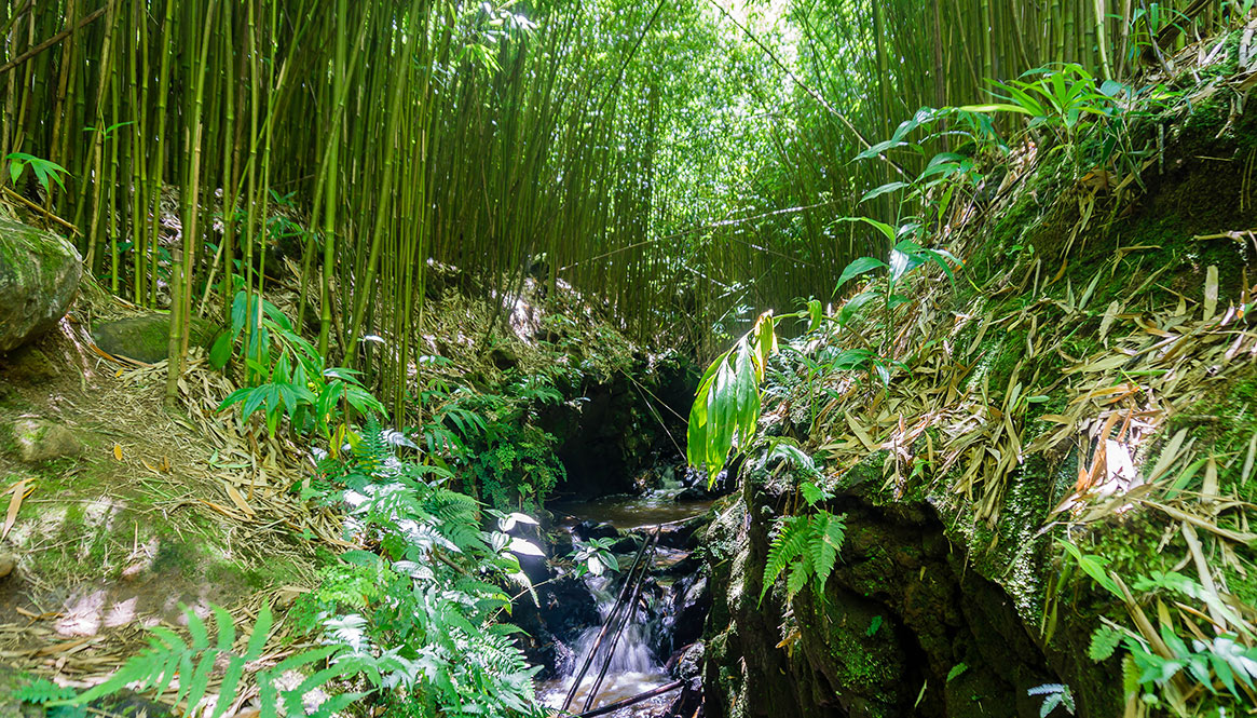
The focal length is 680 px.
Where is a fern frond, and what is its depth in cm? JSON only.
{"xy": [784, 550], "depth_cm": 159.0}
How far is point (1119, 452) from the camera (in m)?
1.178
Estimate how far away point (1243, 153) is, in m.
1.347
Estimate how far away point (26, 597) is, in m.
1.244
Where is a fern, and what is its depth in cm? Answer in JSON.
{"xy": [805, 552], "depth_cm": 157.0}
